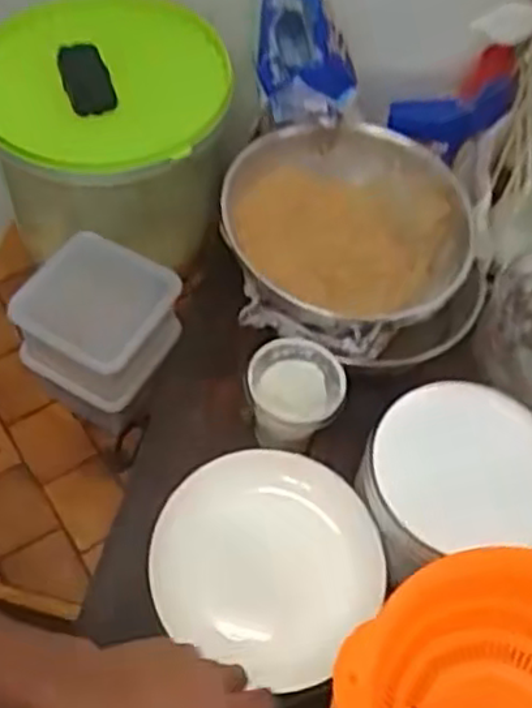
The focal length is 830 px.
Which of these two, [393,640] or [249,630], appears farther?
[249,630]

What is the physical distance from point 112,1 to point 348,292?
0.45 metres

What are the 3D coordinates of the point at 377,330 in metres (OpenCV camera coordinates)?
(0.104, -0.023, 0.802)

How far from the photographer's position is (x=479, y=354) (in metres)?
0.86

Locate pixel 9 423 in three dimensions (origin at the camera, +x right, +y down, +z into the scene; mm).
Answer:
(-303, 81, 959)

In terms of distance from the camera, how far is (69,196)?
1.04 metres

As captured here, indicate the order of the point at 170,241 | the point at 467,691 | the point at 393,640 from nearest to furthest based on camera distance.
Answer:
1. the point at 393,640
2. the point at 467,691
3. the point at 170,241

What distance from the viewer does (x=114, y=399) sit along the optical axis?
2.894ft

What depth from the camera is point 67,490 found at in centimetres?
92.7

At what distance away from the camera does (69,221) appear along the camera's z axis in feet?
3.50

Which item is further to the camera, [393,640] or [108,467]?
[108,467]

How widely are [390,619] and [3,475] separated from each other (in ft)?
1.66

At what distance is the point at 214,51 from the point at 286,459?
45.6 cm

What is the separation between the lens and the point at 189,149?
866 millimetres

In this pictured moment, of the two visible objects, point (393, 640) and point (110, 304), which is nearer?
point (393, 640)

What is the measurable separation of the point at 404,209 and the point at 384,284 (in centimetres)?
8.3

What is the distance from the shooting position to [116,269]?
2.907ft

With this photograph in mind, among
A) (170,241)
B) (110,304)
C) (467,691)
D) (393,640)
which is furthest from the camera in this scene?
(170,241)

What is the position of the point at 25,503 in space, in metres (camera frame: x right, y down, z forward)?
(-0.269, 0.166, 0.910)

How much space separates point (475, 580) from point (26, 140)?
62.7 centimetres

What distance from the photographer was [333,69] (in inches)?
33.74

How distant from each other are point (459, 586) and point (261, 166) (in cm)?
46.8

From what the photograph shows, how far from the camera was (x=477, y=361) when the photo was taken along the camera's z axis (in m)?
0.86
